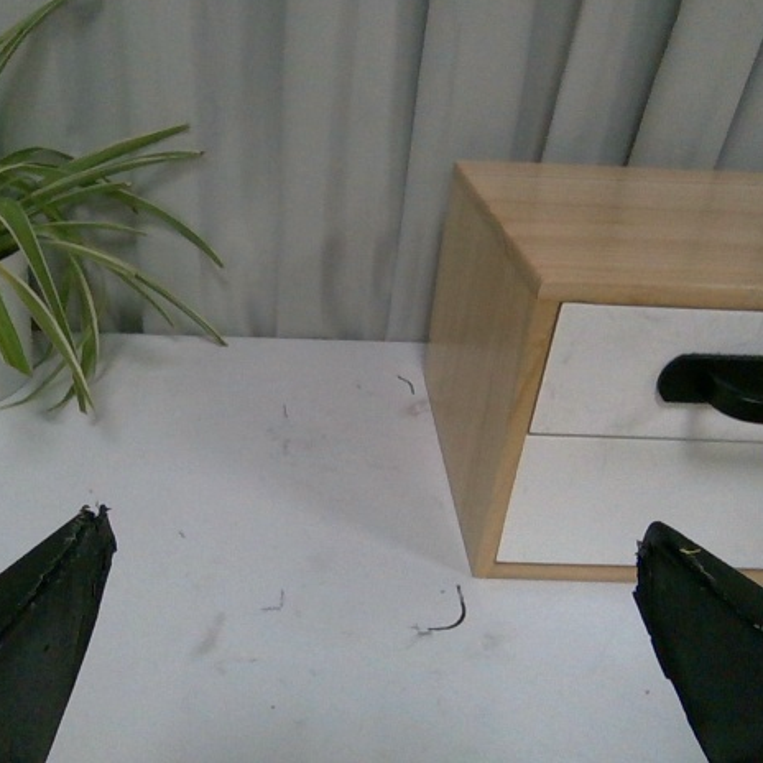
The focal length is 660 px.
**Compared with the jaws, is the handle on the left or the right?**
right

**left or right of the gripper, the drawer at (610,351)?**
right

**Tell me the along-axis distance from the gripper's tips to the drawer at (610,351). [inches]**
8.8

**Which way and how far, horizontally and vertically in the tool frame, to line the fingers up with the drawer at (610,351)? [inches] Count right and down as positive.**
[5.9, 3.5]

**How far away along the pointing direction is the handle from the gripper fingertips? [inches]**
8.1

